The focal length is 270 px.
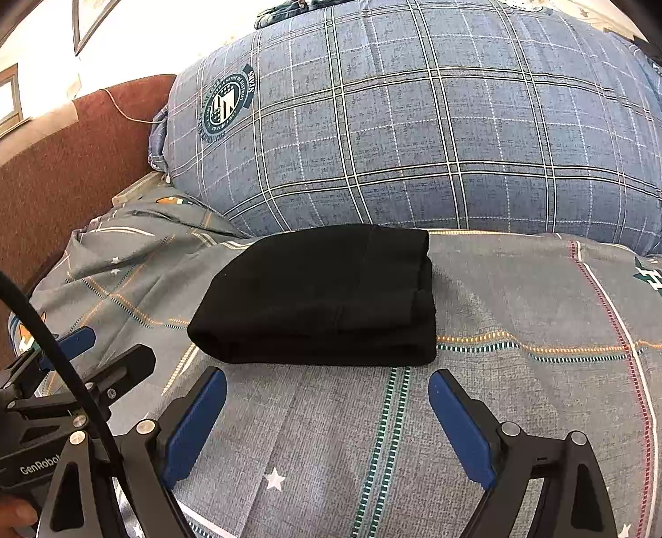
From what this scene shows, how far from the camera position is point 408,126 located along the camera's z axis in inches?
13.79

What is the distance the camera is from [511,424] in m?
0.064

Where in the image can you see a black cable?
[50, 338]

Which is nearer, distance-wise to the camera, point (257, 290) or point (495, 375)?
point (495, 375)

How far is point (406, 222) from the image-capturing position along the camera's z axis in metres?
0.416

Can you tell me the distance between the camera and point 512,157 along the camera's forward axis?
1.001 ft

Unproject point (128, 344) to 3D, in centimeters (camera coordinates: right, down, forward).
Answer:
(-29.4, 10.3, 30.5)

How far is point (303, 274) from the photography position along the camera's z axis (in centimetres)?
22.4

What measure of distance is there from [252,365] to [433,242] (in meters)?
0.260

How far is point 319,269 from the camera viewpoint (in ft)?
0.738

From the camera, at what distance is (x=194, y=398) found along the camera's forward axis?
0.081m

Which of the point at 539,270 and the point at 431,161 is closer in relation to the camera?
the point at 539,270

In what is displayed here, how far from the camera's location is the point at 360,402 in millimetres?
178

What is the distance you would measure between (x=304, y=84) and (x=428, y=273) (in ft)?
1.222

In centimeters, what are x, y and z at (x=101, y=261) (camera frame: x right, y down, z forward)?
(-36.3, -2.2, 32.1)

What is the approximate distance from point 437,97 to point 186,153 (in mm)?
496

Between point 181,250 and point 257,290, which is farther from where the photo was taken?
point 181,250

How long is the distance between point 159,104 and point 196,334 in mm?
770
